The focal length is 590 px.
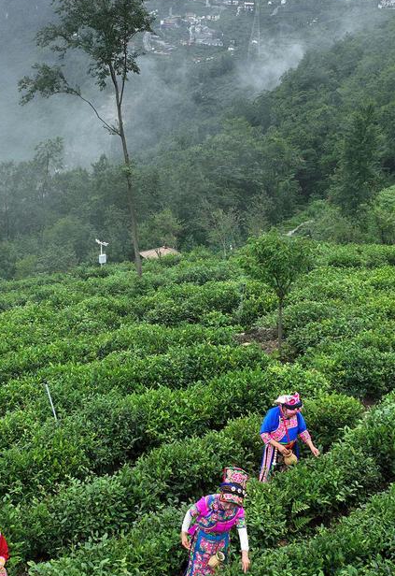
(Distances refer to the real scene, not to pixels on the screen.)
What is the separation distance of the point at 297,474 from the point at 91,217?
171ft

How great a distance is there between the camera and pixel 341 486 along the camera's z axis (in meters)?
7.59

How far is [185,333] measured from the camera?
532 inches

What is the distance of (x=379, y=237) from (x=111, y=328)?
18.1m

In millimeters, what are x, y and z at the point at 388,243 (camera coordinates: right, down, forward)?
(9382, -2193, 28664)

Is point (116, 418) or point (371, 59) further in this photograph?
point (371, 59)

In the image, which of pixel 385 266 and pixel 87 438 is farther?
pixel 385 266

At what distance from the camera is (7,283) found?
24032 millimetres

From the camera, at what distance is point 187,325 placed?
1426 centimetres

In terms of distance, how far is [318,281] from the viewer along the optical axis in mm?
16911

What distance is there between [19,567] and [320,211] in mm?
45065

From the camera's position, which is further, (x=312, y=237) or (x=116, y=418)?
(x=312, y=237)

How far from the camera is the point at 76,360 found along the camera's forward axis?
518 inches

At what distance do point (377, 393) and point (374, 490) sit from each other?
9.58 ft

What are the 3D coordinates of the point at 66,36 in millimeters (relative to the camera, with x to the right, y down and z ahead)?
(-4124, -7913, 18109)

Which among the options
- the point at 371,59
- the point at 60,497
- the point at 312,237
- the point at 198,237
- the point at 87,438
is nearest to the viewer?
the point at 60,497

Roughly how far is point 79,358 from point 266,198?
4406 cm

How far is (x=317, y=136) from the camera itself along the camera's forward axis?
208ft

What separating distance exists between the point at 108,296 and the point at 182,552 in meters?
12.4

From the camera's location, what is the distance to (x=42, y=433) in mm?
9325

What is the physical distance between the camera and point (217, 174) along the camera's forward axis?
2250 inches

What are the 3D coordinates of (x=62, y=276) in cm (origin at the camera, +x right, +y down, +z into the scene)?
(-564, -51, 2452)

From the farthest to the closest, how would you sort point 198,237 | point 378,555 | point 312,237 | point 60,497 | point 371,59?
point 371,59, point 198,237, point 312,237, point 60,497, point 378,555
